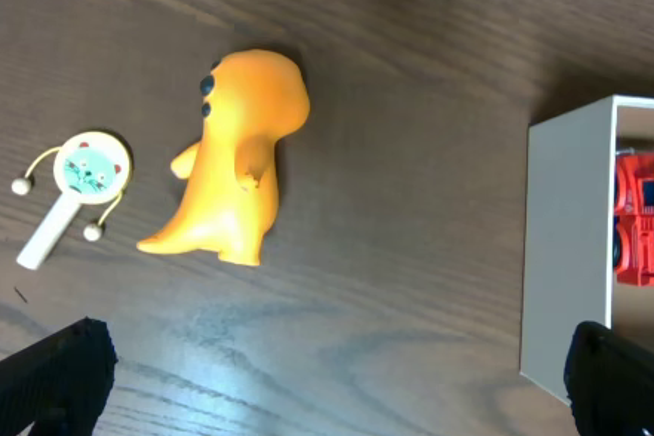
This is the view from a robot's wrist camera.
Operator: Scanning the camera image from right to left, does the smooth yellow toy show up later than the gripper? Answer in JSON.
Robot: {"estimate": "yes"}
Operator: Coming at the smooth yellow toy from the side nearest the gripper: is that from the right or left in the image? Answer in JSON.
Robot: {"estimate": "right"}
